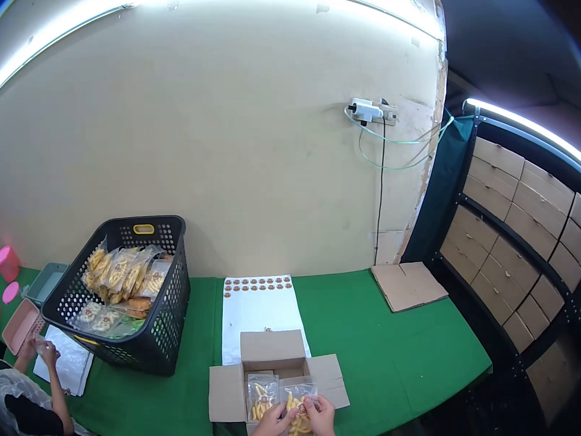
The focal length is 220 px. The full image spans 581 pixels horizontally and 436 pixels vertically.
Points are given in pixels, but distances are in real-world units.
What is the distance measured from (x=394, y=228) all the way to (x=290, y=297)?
24.85 inches

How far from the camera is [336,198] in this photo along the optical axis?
35.59 inches

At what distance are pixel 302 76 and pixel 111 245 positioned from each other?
3.379ft

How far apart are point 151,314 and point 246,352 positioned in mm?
300

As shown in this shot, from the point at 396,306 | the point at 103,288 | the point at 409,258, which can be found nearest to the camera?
the point at 103,288

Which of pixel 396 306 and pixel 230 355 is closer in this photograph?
pixel 230 355

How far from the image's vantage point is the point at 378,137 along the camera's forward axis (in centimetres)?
75.2

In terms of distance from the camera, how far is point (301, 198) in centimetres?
87.7

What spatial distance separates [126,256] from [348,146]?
0.940m

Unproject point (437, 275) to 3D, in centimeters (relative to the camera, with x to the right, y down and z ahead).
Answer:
(87.9, 33.1, 107.9)

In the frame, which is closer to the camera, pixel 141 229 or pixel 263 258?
pixel 141 229

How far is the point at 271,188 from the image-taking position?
0.847 metres

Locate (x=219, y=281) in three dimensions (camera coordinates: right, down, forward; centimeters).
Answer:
(-33.1, 29.8, 97.6)

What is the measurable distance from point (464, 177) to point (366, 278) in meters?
0.767

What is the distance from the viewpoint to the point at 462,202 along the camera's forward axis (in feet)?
3.140

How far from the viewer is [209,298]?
0.867m

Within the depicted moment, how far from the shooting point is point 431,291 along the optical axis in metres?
1.010

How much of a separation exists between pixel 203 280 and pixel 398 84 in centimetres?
119.1

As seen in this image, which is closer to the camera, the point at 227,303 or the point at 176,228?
the point at 176,228

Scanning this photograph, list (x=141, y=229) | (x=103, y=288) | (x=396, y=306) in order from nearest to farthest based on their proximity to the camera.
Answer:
(x=103, y=288) → (x=141, y=229) → (x=396, y=306)

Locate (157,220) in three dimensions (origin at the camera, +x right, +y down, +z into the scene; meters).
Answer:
(-0.527, 0.008, 0.771)

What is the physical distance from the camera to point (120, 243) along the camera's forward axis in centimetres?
76.9

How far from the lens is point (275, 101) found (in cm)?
73.1
